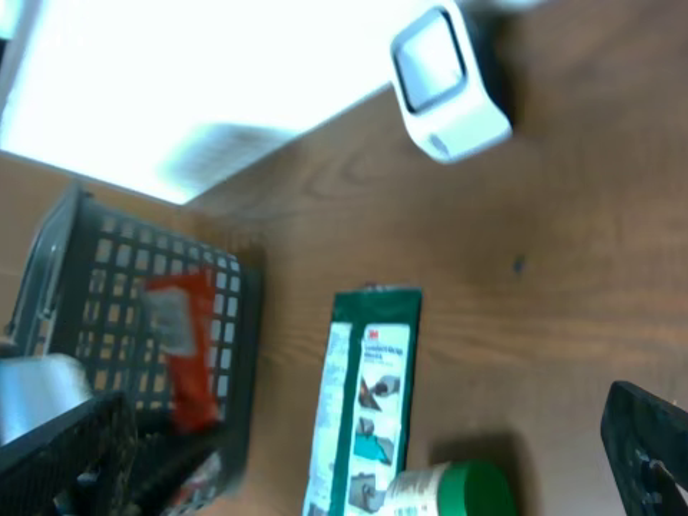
1. Teleop check — nudging the hand 270mm forward, would it still be short of the red packet at (178, 294)? (yes/no)
no
2. How far do the fingertips need to slide left or right to match up with the red packet at (178, 294) in mm?
Relative to the jaws, the side-to-side position of the red packet at (178, 294) is 84mm left.
